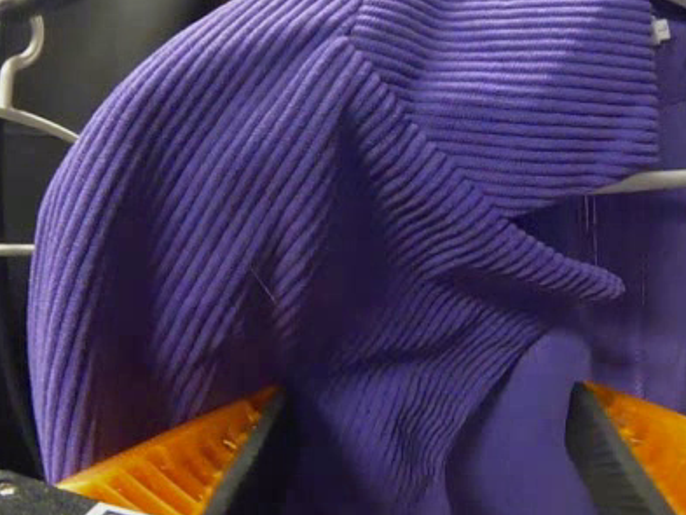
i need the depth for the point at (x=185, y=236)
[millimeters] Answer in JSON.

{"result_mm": 119}

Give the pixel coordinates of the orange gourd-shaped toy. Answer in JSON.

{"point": null}

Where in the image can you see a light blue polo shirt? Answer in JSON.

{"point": null}

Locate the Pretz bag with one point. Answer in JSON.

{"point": null}

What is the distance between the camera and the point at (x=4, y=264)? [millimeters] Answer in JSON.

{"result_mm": 299}

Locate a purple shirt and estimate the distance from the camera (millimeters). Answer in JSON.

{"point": [391, 196], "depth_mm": 124}

